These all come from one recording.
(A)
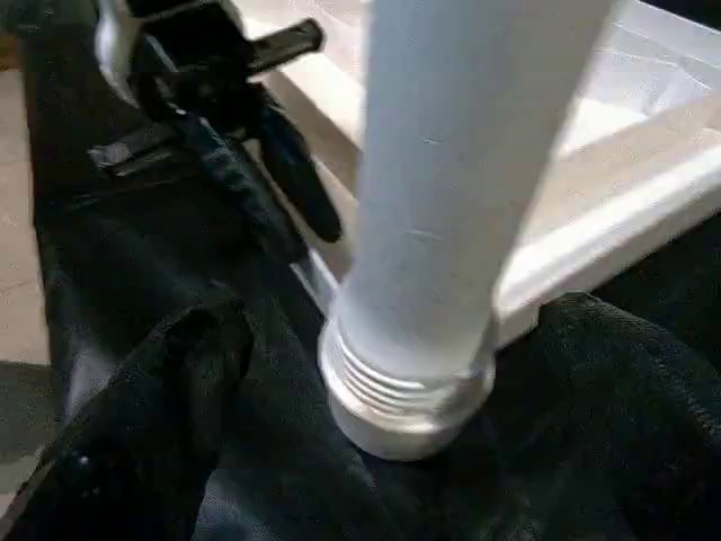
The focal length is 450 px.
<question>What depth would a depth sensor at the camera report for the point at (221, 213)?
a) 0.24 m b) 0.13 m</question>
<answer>a</answer>
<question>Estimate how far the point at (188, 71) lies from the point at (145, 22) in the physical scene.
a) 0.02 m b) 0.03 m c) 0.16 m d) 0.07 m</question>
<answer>b</answer>
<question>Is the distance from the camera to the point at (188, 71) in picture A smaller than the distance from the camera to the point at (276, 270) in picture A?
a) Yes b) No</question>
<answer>a</answer>
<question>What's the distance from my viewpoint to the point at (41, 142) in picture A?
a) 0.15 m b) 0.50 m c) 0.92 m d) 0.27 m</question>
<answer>d</answer>
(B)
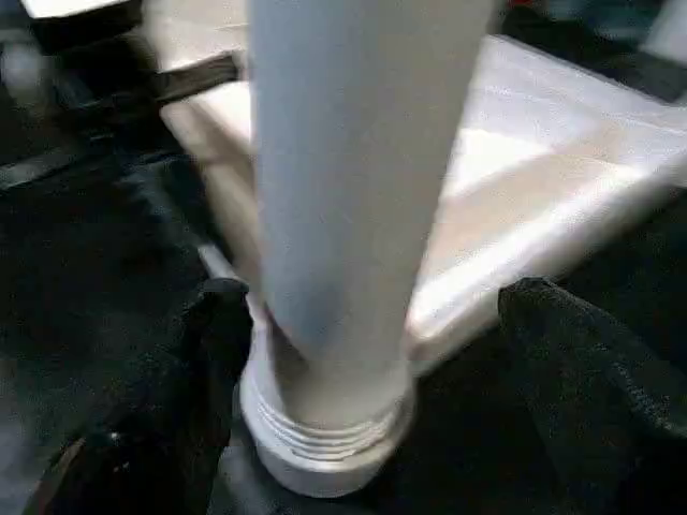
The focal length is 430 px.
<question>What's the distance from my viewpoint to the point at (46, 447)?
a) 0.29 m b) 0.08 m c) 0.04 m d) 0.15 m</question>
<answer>d</answer>
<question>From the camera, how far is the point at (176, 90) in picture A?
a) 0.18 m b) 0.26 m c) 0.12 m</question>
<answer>a</answer>
